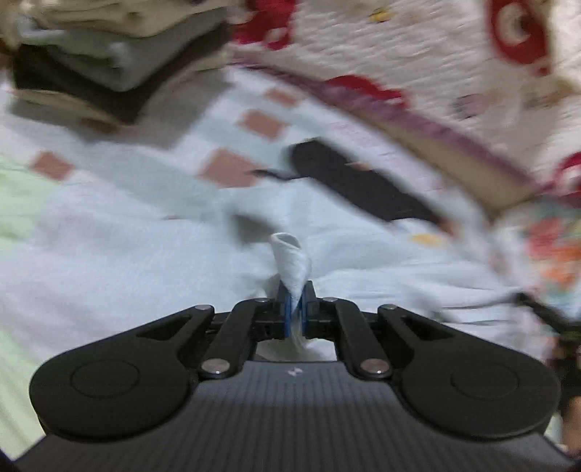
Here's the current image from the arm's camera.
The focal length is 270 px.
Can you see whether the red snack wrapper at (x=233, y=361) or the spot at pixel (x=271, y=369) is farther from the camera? Not visible.
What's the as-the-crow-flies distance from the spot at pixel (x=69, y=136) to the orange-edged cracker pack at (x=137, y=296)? Not in view.
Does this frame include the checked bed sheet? Yes.
